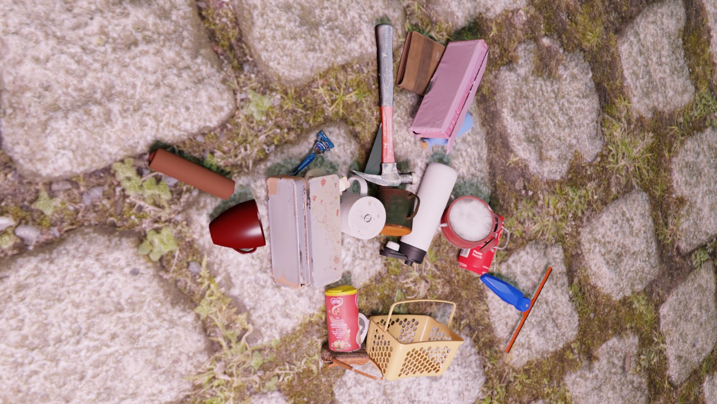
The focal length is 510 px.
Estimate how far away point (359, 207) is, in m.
0.979
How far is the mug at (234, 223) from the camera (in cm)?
93.3
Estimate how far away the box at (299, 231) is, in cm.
98.1
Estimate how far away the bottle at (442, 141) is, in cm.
113.2
